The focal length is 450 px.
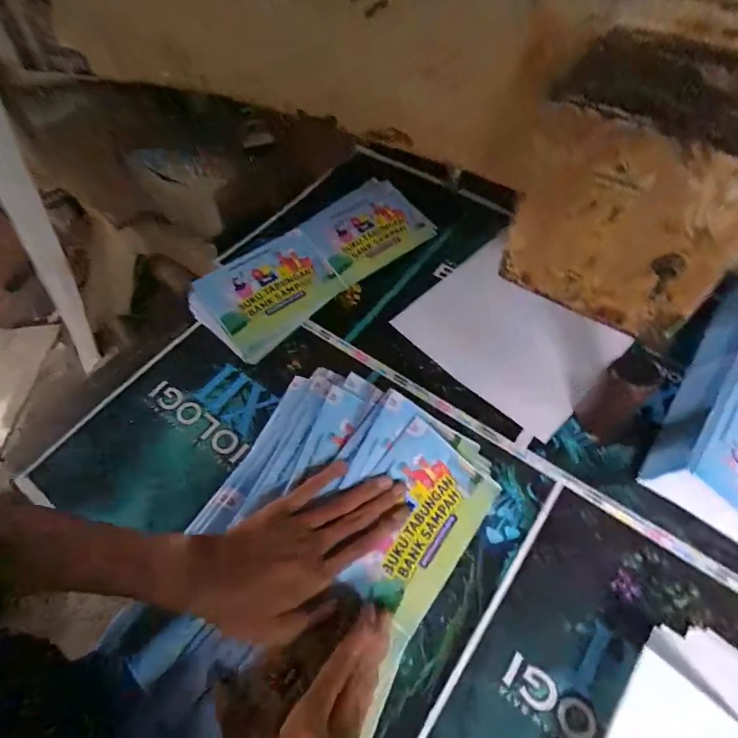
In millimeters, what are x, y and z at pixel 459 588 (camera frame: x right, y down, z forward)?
(78, 187, 385)

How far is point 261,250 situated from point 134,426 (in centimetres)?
25.2

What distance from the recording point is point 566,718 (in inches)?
13.17

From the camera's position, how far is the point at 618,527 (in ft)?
1.33

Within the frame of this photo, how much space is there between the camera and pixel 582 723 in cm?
33.3

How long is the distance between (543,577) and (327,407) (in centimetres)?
24.1

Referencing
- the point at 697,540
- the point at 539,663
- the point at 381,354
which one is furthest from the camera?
the point at 381,354

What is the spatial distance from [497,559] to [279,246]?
426mm

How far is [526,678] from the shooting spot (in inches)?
13.79

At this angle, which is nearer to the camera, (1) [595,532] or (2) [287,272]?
(1) [595,532]

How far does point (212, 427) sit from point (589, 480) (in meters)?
0.38

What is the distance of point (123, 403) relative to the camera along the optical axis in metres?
0.49

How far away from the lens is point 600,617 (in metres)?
0.37

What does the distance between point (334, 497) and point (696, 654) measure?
0.31 meters

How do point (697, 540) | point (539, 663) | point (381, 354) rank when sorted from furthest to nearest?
point (381, 354) > point (697, 540) > point (539, 663)

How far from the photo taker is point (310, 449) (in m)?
0.42

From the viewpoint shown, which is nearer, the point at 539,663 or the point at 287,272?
the point at 539,663

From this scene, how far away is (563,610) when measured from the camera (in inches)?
14.82

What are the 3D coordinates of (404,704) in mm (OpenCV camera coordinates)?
(28, 258, 347)

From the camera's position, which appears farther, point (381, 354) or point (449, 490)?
point (381, 354)

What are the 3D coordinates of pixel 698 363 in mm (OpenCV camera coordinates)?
(353, -6, 484)

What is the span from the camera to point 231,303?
533 mm

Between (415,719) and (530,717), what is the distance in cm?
8.5
